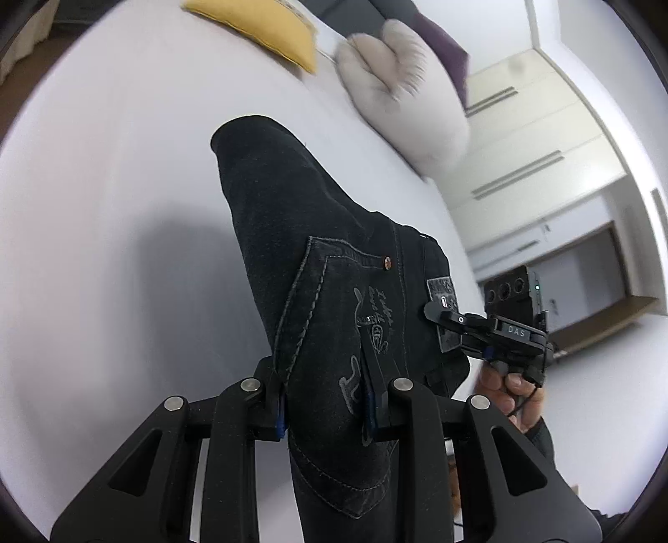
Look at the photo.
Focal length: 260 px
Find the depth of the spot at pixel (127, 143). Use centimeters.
15.9 cm, roughly.
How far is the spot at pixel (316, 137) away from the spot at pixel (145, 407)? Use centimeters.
I'd say 46.0 cm.
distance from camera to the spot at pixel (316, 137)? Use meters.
0.424 m.
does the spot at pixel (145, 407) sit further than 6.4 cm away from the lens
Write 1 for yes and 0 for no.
1
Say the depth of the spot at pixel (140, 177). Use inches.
Close to 6.5 in.
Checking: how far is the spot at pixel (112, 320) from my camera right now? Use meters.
Estimated at 0.122 m.
